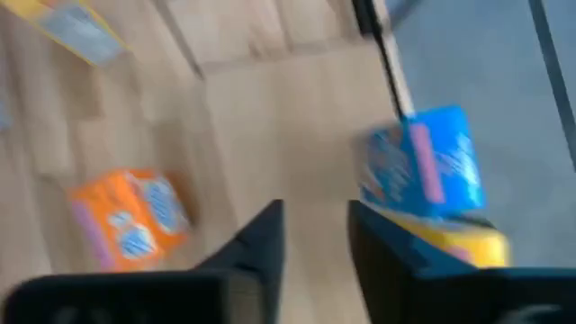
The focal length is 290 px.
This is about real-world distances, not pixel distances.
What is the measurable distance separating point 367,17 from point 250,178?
0.249m

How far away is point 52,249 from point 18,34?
0.243m

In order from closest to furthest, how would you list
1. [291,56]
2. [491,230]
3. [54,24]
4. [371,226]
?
[371,226] → [491,230] → [54,24] → [291,56]

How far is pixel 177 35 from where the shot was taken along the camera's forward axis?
34.7 cm

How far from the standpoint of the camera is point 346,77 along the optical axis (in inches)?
12.73

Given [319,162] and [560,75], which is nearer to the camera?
[319,162]

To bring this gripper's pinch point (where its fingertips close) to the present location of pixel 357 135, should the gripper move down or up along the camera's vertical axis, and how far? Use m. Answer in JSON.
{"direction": "up", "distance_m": 0.049}

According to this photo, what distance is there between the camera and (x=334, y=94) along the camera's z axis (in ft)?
1.052

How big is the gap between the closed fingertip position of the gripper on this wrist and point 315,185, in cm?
20.3

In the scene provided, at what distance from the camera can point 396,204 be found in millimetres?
249

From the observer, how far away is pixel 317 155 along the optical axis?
1.031ft

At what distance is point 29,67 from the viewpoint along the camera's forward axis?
1.063ft

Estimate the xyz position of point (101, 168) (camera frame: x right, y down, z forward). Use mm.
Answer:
(-218, 7, 327)

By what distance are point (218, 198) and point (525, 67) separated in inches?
64.94

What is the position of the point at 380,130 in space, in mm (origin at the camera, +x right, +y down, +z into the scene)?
(74, -27, 250)

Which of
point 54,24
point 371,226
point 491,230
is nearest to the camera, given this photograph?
point 371,226

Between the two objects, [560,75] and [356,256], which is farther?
[560,75]

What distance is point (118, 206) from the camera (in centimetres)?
20.9

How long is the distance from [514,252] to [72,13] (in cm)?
165.2

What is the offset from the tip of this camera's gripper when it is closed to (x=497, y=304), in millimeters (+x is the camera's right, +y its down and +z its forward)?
(16, 0, -72)

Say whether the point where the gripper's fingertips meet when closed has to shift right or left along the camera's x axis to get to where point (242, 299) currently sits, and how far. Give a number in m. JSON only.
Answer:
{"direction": "left", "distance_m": 0.018}

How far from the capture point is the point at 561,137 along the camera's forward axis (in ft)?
4.489

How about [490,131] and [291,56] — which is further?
[490,131]

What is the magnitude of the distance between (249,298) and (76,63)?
1.298 ft

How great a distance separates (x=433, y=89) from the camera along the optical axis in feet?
4.264

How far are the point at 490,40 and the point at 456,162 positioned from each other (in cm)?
153.4

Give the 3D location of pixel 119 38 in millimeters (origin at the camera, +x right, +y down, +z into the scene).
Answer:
(-204, -146, 338)
